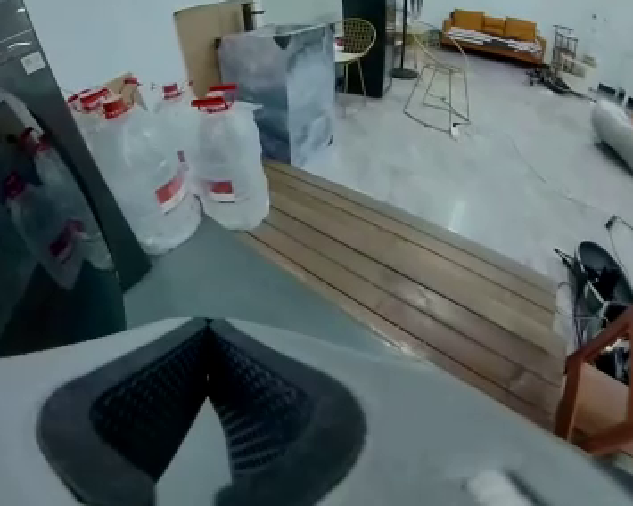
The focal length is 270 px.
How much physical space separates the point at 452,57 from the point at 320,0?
2.594 metres

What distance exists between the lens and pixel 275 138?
1421mm

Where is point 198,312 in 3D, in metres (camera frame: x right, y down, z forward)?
(-0.309, 0.176, 0.701)

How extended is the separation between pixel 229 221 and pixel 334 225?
1.337ft

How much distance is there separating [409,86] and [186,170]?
2.796 meters

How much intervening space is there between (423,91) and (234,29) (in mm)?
2100

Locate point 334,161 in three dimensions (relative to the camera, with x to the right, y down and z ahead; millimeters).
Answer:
(132, -569, 1692)

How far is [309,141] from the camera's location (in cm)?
157.1

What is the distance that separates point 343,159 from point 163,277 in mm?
1347

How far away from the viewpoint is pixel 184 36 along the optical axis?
3.244 ft

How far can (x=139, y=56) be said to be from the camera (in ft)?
2.814

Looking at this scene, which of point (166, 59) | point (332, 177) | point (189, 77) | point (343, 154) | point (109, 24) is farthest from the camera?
point (343, 154)

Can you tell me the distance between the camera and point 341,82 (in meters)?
2.335

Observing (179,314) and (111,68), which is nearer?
(179,314)

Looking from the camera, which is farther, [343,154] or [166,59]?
[343,154]

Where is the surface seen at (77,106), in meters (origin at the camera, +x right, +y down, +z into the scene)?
(-0.730, -0.447, 0.528)

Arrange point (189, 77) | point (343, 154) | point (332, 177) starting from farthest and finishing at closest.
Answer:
point (343, 154) → point (332, 177) → point (189, 77)

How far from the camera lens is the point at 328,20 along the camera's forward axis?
7.026 feet

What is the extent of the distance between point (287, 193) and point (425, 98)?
2.067 meters

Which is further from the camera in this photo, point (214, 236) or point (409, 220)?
point (409, 220)

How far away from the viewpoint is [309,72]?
4.090ft

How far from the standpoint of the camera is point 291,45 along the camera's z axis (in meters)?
1.034

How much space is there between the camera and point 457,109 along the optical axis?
229.4 cm
